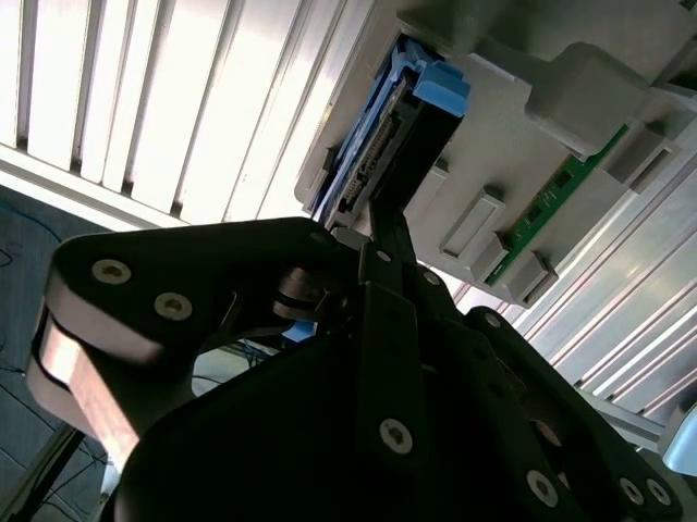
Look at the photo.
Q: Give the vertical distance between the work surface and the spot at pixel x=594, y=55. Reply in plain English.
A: Its height is 0.141 m.
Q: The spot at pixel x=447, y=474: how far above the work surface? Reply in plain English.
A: Its height is 0.255 m.
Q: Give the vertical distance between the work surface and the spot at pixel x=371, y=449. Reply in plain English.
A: It's 0.259 m up.
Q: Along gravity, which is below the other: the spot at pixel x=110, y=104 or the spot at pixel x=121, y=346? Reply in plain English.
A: The spot at pixel x=110, y=104 is lower.
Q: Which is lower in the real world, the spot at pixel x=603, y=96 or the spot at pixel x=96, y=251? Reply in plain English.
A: The spot at pixel x=603, y=96 is lower.
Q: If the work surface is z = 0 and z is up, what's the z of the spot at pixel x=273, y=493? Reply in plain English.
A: Its height is 0.266 m.
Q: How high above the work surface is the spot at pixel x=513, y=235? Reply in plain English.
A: It's 0.015 m up.
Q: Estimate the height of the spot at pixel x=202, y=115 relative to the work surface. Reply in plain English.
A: Its height is 0.000 m.
